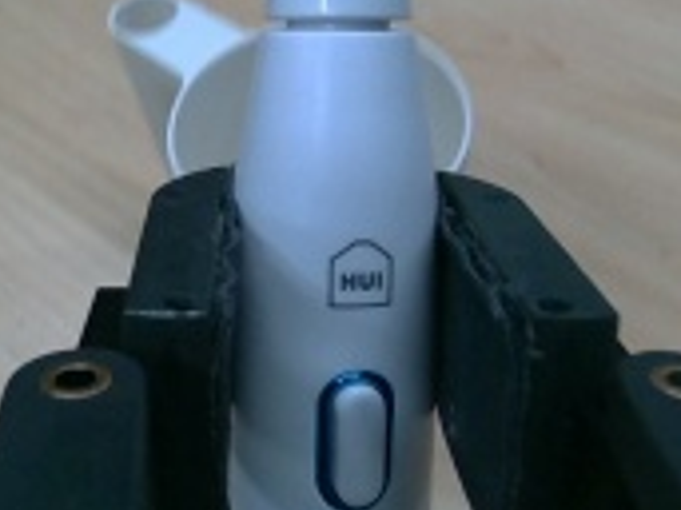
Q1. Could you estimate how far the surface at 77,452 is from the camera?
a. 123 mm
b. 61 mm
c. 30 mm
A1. b

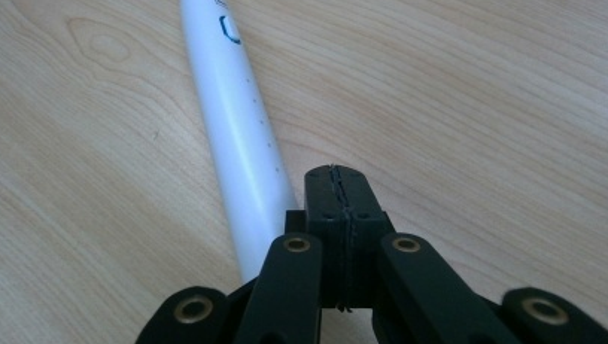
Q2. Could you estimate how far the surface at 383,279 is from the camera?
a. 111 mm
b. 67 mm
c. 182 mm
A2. b

